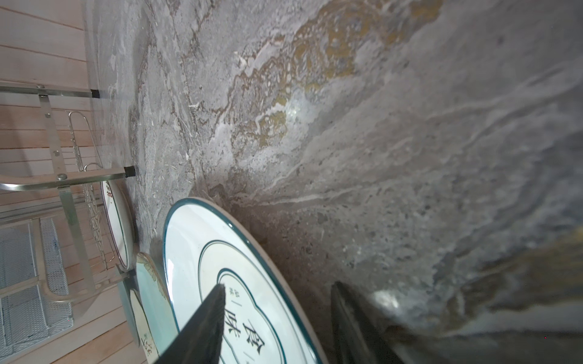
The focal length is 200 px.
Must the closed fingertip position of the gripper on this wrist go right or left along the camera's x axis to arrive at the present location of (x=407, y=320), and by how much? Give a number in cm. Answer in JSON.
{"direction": "right", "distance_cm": 4.6}

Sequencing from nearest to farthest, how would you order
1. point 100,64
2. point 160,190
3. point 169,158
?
point 169,158 → point 160,190 → point 100,64

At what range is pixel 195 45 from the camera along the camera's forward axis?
0.472 feet

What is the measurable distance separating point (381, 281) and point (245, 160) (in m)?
0.091

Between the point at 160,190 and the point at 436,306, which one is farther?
the point at 160,190

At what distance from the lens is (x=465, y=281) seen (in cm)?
6.2

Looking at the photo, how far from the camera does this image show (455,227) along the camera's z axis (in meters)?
0.062

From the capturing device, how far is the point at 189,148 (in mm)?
178

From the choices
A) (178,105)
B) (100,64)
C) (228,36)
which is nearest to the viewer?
(228,36)

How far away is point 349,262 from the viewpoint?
87 millimetres

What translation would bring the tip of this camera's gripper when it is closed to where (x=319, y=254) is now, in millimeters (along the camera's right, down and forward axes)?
(19, -17, 3)

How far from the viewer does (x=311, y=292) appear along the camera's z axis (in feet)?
0.344

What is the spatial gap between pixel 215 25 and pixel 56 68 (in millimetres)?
599

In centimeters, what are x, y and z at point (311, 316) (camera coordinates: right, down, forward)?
(1.7, 6.8, 10.8)

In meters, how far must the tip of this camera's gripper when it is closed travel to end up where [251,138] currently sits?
0.079

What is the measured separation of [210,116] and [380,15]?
0.115 meters

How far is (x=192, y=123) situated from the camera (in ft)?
0.549

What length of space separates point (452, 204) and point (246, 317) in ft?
0.429

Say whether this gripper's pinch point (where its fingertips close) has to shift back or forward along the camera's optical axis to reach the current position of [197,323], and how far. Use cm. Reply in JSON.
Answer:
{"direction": "back", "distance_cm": 2.8}

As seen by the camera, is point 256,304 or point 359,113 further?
point 256,304

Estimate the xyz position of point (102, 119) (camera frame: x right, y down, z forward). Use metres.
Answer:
(-0.397, -0.126, 0.456)

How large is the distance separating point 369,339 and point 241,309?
0.319 ft

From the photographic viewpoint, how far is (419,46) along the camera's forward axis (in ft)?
0.200

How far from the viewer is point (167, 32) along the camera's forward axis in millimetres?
170

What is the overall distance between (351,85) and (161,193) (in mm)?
256

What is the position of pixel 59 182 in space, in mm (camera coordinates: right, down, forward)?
(-296, 3, 274)

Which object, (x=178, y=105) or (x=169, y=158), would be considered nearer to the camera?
(x=178, y=105)
